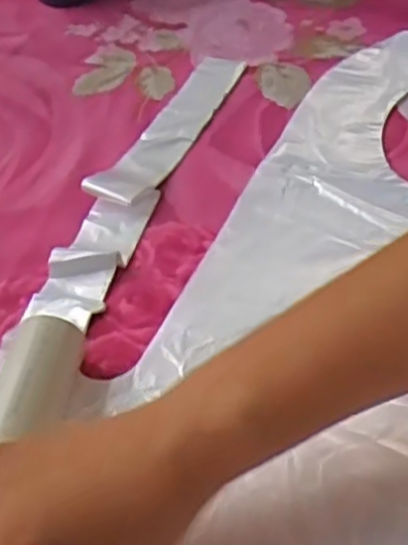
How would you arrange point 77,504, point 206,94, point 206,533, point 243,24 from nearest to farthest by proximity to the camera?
point 77,504 < point 206,533 < point 206,94 < point 243,24

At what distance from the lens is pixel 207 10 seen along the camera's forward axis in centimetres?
64.7

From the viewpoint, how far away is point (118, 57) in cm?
63.2

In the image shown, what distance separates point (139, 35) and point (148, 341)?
35.3cm

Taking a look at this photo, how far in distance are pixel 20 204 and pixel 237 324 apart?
0.647ft

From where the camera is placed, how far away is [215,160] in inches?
20.68

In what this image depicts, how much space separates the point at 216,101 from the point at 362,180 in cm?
15.7

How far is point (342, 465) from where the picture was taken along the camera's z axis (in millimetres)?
359

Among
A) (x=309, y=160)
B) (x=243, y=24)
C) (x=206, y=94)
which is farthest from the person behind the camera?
(x=243, y=24)

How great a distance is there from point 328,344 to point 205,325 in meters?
0.140

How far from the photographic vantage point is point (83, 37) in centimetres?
66.4

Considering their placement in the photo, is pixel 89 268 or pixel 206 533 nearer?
pixel 206 533

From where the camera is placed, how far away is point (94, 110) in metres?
0.580

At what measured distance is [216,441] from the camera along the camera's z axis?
11.43 inches

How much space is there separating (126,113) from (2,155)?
107 mm

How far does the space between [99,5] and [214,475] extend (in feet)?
1.789

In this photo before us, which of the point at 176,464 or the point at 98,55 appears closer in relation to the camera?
the point at 176,464

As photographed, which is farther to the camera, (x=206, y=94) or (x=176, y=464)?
(x=206, y=94)

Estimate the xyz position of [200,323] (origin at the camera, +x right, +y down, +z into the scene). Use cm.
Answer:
(-0.2, 3.0, 42.2)

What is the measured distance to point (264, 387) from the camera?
29.2 cm

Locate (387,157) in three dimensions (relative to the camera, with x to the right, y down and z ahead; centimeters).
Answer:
(13.5, -8.5, 50.1)

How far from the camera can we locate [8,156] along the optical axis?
1.810 feet

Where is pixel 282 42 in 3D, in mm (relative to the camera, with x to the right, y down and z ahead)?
(72, -211, 618)
